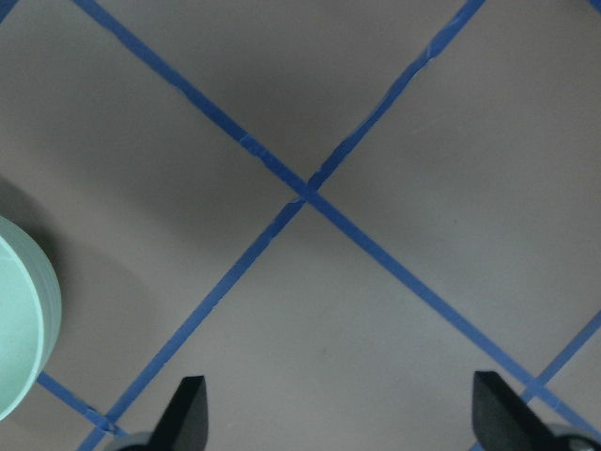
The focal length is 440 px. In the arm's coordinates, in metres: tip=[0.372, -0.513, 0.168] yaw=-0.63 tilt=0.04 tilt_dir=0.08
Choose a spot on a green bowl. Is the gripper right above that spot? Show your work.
Green bowl: at (30, 331)
Spot straight below the gripper: (315, 286)
Offset right in the picture ≈ -0.201 m
Offset up in the picture ≈ -0.024 m
Picture right, in the arm's axes = (cos(yaw), sin(yaw)) = (cos(-0.63), sin(-0.63)) = (0.808, -0.589)
Picture up, in the arm's axes = (-sin(yaw), cos(yaw)) = (0.589, 0.808)
Move = offset right · picture right + offset up · picture up = -0.201 · (0.808, -0.589) + (-0.024) · (0.589, 0.808) = (-0.177, 0.099) m
New position = tip + move = (0.372, -0.513) + (-0.177, 0.099) = (0.195, -0.414) m
Length of the move = √((-0.177)² + 0.099²) = 0.203 m
Lined up (within 0.02 m)? 0.203 ≥ 0.02, so no
